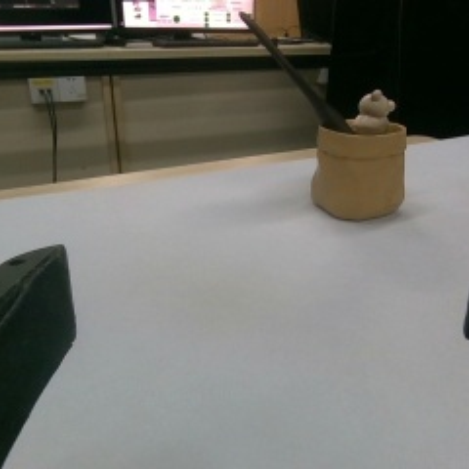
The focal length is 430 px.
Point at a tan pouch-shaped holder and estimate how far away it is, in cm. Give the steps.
Location: (356, 188)
Endpoints: (315, 171), (403, 171)
Apparent size = 403 − 315 = 88 px
Actual size ≈ 7.6 cm
Depth = focal length × actual size ÷ apparent size = 430 × 7.6 ÷ 88 = 37.1 cm
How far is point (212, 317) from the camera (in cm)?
25.6
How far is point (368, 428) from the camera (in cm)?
18.8
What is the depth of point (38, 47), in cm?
134.7
